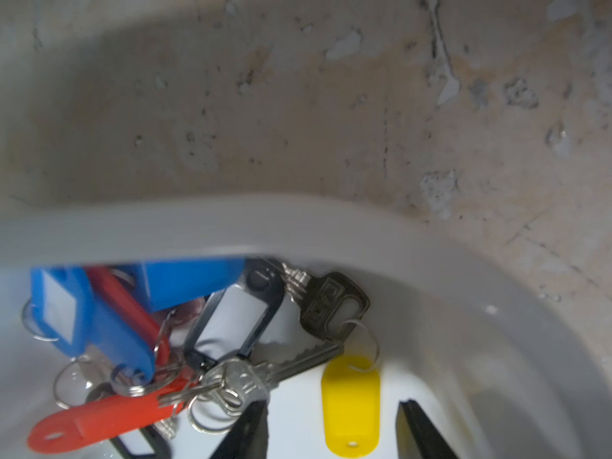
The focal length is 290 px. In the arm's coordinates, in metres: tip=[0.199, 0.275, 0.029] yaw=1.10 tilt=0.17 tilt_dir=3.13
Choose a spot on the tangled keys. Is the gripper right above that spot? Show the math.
Tangled keys: at (237, 379)
Going straight down, the gripper lands at: (324, 387)
Offset right in the picture ~ -0.034 m
Offset up in the picture ~ 0.000 m
Picture right, in the arm's axes = (cos(yaw), sin(yaw)) = (cos(1.10), sin(1.10)) = (0.454, 0.891)
Picture up, in the arm's axes = (-sin(yaw), cos(yaw)) = (-0.891, 0.454)
Move = offset right * picture right + offset up * picture up = -0.034 * (0.454, 0.891) + 0.000 * (-0.891, 0.454) = (-0.015, -0.030) m
Goal = tip + move = (0.199, 0.275) + (-0.015, -0.030) = (0.184, 0.245) m
Distance to move = sqrt((-0.015)**2 + (-0.030)**2) = 0.034 m
Lined up (within 0.02 m)? 0.034 >= 0.02, so no
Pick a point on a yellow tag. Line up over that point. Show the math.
Yellow tag: at (352, 420)
Going straight down, the gripper lands at: (324, 387)
Offset right in the picture ~ 0.011 m
Offset up in the picture ~ -0.012 m
Picture right, in the arm's axes = (cos(yaw), sin(yaw)) = (cos(1.10), sin(1.10)) = (0.454, 0.891)
Picture up, in the arm's axes = (-sin(yaw), cos(yaw)) = (-0.891, 0.454)
Move = offset right * picture right + offset up * picture up = 0.011 * (0.454, 0.891) + (-0.012) * (-0.891, 0.454) = (0.016, 0.004) m
Goal = tip + move = (0.199, 0.275) + (0.016, 0.004) = (0.215, 0.279) m
Distance to move = sqrt(0.016**2 + 0.004**2) = 0.016 m
Already lined up (within 0.02 m)? 0.016 < 0.02, so yes
